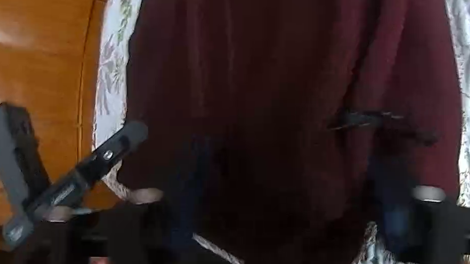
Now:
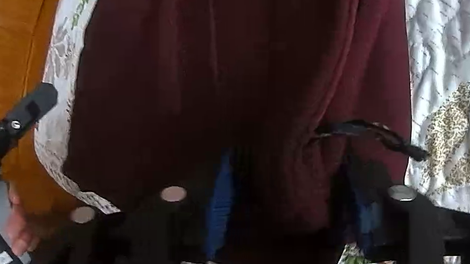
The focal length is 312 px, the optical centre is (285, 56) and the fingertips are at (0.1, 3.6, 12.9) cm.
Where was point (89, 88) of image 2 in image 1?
[135, 99]
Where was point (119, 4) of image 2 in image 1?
[153, 17]
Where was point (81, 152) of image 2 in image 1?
[132, 162]
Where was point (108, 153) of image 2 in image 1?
[158, 160]
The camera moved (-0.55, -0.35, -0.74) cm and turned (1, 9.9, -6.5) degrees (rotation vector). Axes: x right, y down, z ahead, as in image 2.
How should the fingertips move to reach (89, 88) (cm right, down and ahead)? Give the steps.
In image 1: (135, 99)
Lens distortion: too large to triangulate
Depth ≈ 22.7 cm
Right of the camera ≈ -16.8 cm
Down from the camera ≈ 2.8 cm
Offset = (right, down, depth) - fingertips = (-16.8, 2.8, 22.7) - (0.1, 3.6, 12.9) = (-16.9, -0.8, 9.8) cm
Between the fingers? no
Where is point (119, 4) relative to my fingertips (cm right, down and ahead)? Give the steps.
In image 1: (153, 17)
Lens distortion: too large to triangulate
Depth ≈ 23.7 cm
Right of the camera ≈ -14.2 cm
Down from the camera ≈ -4.4 cm
Offset = (right, down, depth) - fingertips = (-14.2, -4.4, 23.7) - (0.1, 3.6, 12.9) = (-14.3, -8.0, 10.8) cm
Between the fingers? no
